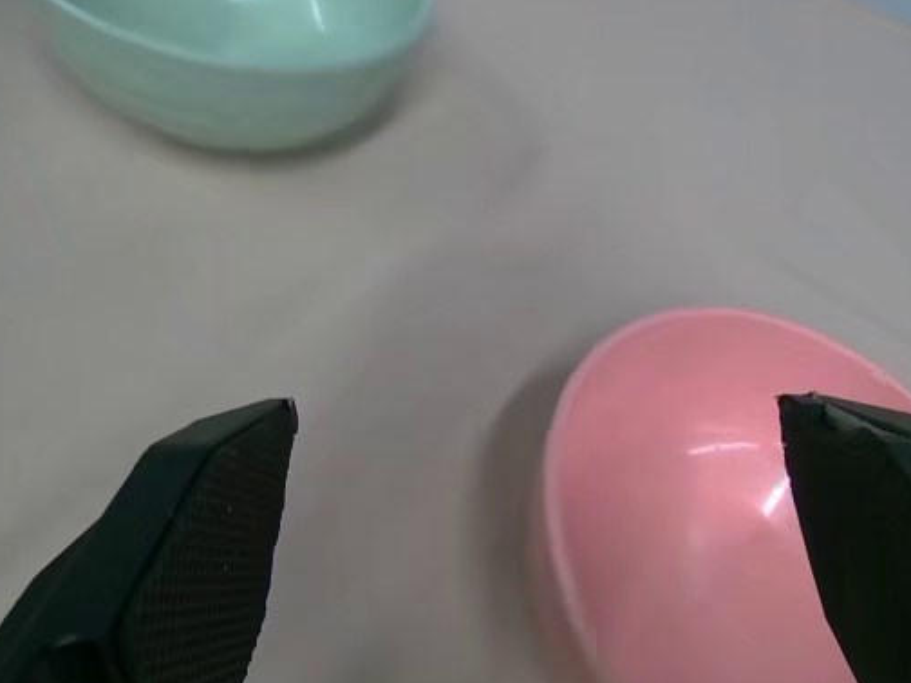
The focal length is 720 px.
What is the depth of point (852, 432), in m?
0.082
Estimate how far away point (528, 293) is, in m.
0.265
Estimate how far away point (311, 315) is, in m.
0.230
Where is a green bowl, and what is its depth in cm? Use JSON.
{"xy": [219, 20], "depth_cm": 29.8}
